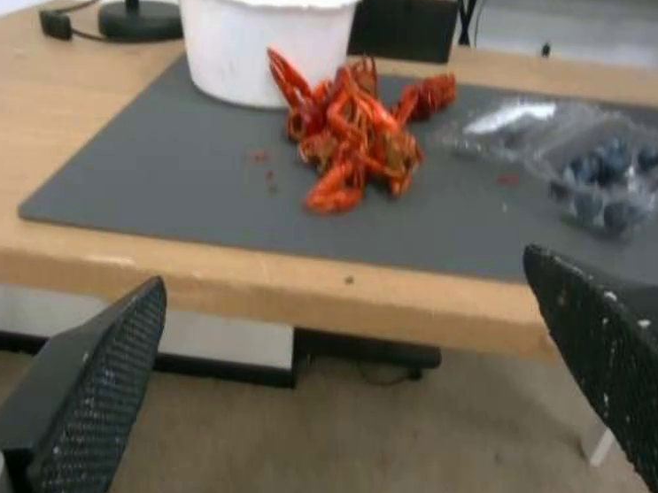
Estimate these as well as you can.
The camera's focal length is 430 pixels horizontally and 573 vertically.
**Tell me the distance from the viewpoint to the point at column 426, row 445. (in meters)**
about 1.141 meters

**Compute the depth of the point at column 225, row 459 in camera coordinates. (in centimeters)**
about 103.0 centimeters

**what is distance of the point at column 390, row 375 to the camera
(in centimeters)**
about 129.7 centimeters

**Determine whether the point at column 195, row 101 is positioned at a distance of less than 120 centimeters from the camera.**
yes

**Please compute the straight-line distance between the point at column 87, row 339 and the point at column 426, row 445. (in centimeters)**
about 115.7 centimeters

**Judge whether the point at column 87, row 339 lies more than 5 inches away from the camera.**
no

